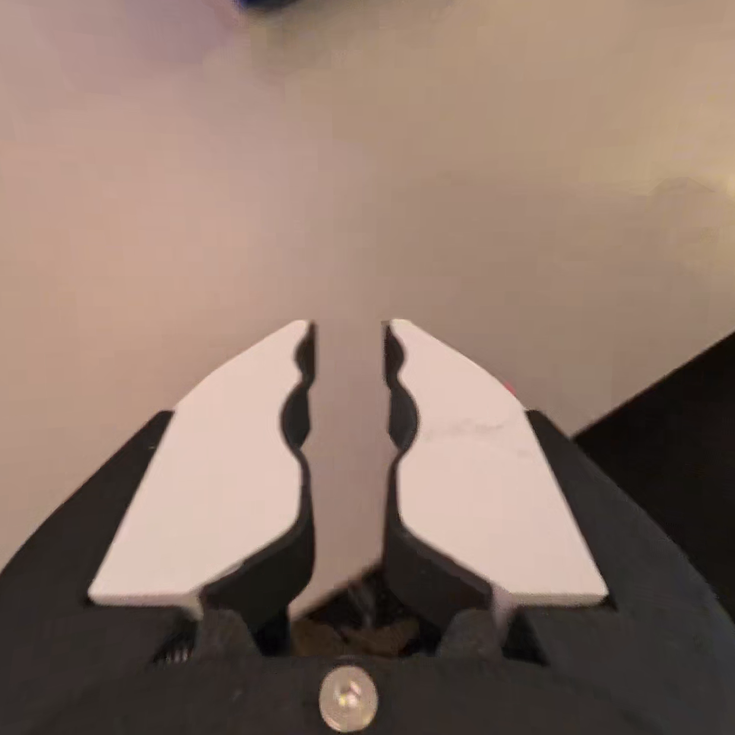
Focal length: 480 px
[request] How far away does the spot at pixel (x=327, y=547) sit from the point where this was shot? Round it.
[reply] Maybe 0.23 meters.
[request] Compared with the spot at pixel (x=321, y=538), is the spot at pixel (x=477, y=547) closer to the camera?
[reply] Yes
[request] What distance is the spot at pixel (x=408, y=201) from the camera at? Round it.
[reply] Maybe 0.27 meters.
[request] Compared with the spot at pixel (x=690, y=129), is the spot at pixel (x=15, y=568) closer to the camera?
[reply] Yes
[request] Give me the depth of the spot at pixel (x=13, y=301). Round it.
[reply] Roughly 0.26 meters from the viewpoint.
